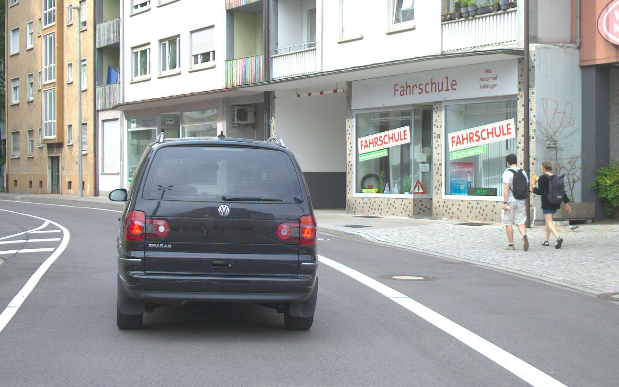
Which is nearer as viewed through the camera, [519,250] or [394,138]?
[519,250]

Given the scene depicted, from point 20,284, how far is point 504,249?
9.90 meters

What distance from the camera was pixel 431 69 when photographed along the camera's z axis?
92.8ft

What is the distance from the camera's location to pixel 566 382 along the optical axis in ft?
26.2

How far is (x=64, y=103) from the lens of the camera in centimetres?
5506

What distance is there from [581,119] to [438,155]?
17.0 ft

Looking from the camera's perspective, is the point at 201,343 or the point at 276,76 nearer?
the point at 201,343

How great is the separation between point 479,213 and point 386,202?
4.14 meters

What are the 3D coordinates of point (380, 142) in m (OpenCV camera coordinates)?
(2.01, -1.29, 30.52)

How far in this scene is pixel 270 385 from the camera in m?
7.41

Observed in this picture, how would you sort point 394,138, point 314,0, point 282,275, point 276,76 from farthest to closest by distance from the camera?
point 314,0 > point 276,76 > point 394,138 > point 282,275

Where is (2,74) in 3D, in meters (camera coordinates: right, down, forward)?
(-18.41, -6.93, 66.63)

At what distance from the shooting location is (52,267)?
14605 millimetres

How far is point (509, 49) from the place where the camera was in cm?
2440

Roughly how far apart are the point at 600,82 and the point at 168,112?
73.6 ft

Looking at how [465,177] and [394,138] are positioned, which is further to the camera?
[394,138]

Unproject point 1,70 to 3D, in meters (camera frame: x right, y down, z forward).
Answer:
(-18.43, -7.12, 66.60)

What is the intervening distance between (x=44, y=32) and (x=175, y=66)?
17.7 meters

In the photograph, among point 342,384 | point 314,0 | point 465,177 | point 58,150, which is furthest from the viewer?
point 58,150

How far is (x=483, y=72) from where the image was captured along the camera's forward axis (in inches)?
1041

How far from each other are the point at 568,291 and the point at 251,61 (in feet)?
80.0

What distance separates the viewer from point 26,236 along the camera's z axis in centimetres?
2017

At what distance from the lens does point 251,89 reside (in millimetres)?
37554
